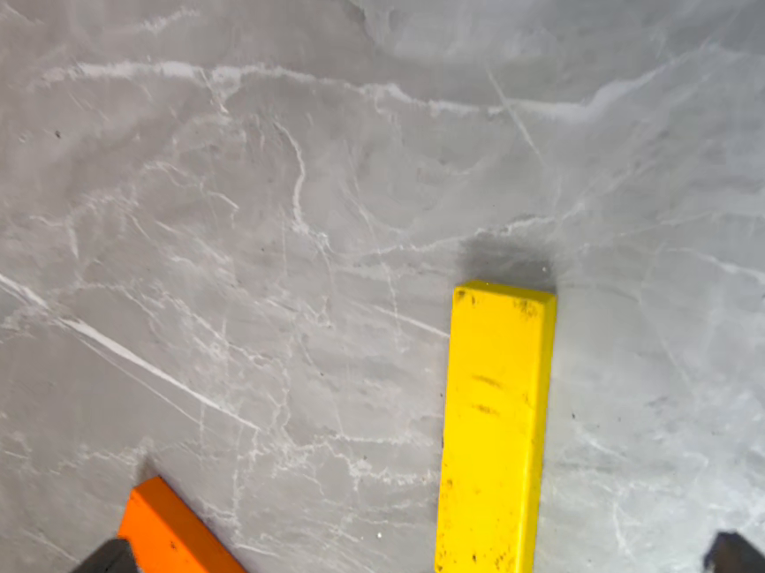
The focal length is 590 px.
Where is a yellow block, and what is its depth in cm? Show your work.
Position in the image: (499, 320)
Opposite edges: (444, 439), (543, 448)
Size in the image = sqrt((543 - 444)^2 + (448 - 439)^2) = 99 px
True size: about 3.1 cm
Depth = focal length * true size / size in the image = 590 * 3.1 / 99 = 18.5 cm
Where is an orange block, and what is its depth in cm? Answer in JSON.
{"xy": [187, 563], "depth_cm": 25.1}
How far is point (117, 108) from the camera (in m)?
0.27
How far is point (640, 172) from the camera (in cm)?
17.1
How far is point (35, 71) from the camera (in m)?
0.30
